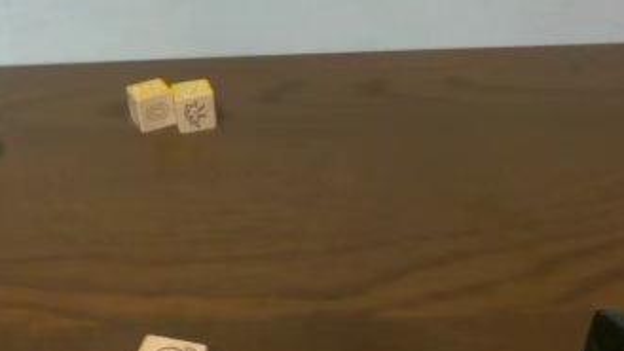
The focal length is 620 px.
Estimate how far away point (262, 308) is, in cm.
32.5
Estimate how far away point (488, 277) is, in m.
0.334
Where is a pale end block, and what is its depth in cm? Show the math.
Location: (150, 99)
Edge pixels: (145, 81), (156, 127)
Apparent size = √((156 − 145)² + (127 − 81)²) = 47 px
Actual size ≈ 3.7 cm
Depth = focal length × actual size ÷ apparent size = 620 × 3.7 ÷ 47 = 48.8 cm
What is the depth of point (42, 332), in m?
0.317
